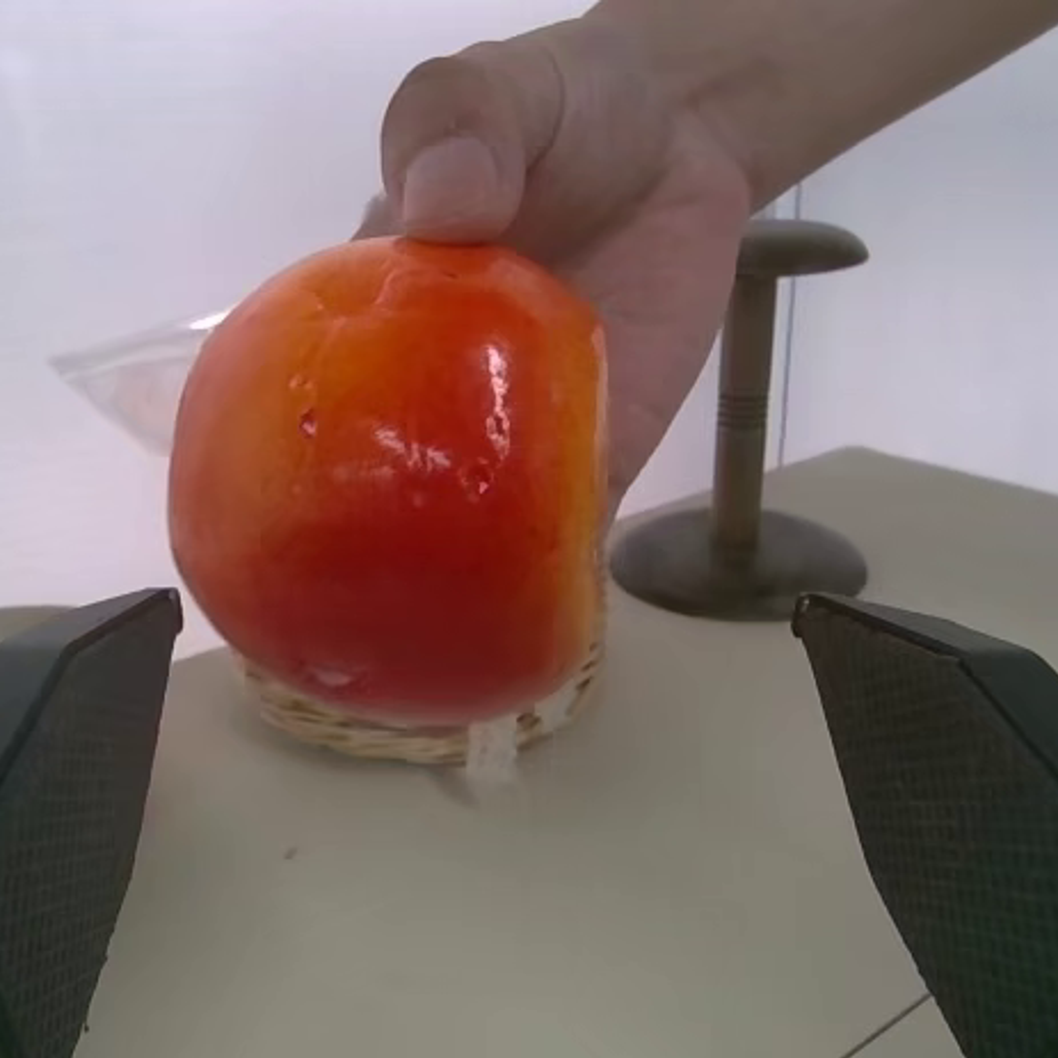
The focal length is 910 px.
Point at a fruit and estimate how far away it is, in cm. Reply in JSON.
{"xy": [387, 478], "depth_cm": 10.0}
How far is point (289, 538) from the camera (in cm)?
10.4
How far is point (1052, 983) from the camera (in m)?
0.066
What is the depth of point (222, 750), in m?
0.443
